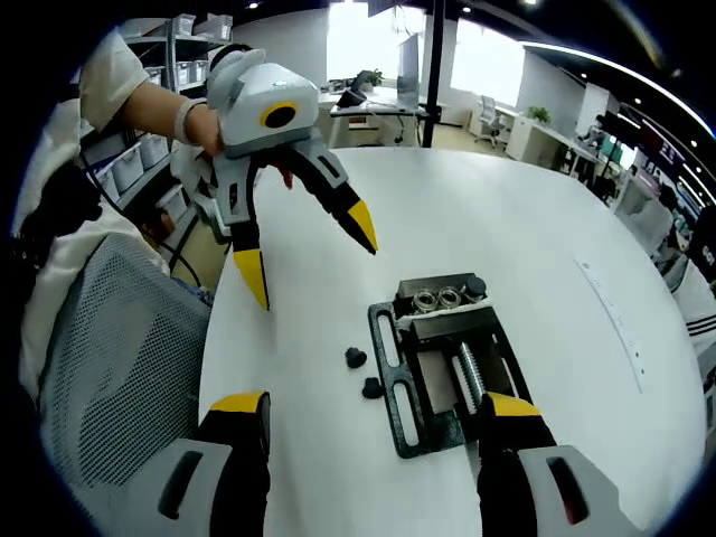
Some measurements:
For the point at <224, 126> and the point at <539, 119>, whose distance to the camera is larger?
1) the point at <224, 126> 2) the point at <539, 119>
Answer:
2) the point at <539, 119>
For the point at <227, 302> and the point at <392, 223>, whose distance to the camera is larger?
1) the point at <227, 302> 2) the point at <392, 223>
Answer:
2) the point at <392, 223>
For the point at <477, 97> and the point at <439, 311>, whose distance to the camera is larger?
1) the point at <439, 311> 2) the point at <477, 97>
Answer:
2) the point at <477, 97>
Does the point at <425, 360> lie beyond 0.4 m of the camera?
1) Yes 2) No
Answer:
2) No
